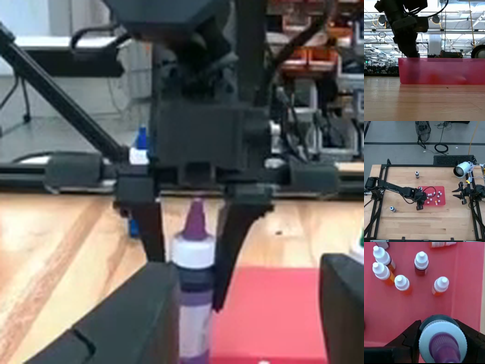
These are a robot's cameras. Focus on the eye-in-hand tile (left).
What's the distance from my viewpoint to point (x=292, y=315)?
approximately 0.436 m
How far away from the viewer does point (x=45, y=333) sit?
approximately 0.456 m
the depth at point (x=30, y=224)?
approximately 0.672 m
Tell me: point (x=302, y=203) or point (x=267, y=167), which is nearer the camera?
point (x=267, y=167)
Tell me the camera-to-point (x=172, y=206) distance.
approximately 0.729 m
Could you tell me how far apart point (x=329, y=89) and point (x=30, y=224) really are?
approximately 1.883 m
